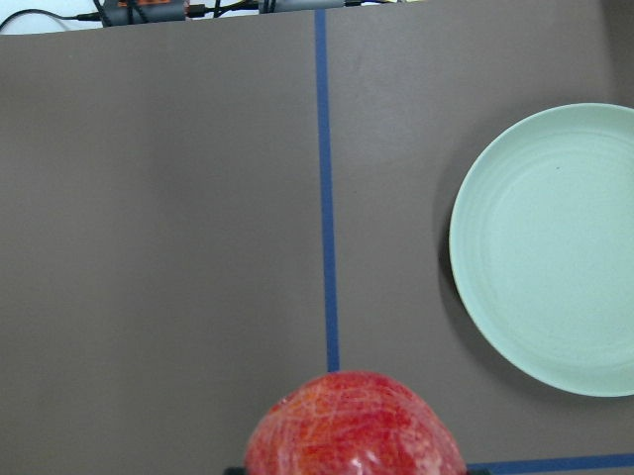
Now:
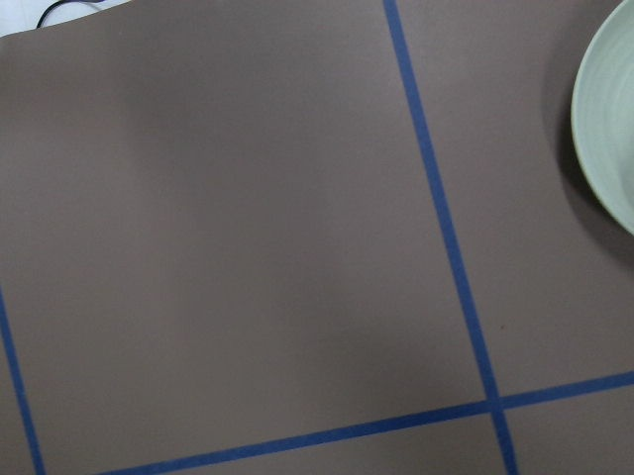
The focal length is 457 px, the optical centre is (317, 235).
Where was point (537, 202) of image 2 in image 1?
[413, 288]
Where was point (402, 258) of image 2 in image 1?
[285, 316]
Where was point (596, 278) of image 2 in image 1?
[452, 368]
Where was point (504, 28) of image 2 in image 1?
[415, 129]
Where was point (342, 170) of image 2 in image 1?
[248, 223]
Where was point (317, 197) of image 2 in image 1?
[220, 243]
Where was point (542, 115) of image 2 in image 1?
[432, 212]
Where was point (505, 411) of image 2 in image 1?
out of view
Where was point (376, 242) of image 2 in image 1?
[265, 296]
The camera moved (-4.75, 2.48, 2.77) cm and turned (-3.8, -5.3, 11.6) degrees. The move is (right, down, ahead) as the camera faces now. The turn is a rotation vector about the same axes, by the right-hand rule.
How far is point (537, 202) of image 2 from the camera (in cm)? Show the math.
Match in image 1: (413, 288)
Lens distortion: small
Corrected for the turn = (413, 288) rotated by (3.8, 5.3, -11.6) degrees = (463, 234)
Disparity in x = 463 − 537 = -74 px
Pixels from centre = 463 − 317 = 146 px
Depth = (focal length × move right − pixels from centre × move ahead) / disparity = (457 × (-4.75) − 146 × 2.77) / (-74) = (-2170.75 − 404.42) / (-74) = -2575.17 / (-74) = 34.8 cm
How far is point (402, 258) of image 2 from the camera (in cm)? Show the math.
Match in image 1: (285, 316)
Lens distortion: small
Corrected for the turn = (285, 316) rotated by (3.8, 5.3, -11.6) degrees = (341, 286)
Disparity in x = 341 − 402 = -61 px
Pixels from centre = 341 − 317 = 24 px
Depth = (focal length × move right − pixels from centre × move ahead) / disparity = (457 × (-4.75) − 24 × 2.77) / (-61) = (-2170.75 − 66.48) / (-61) = -2237.23 / (-61) = 36.7 cm
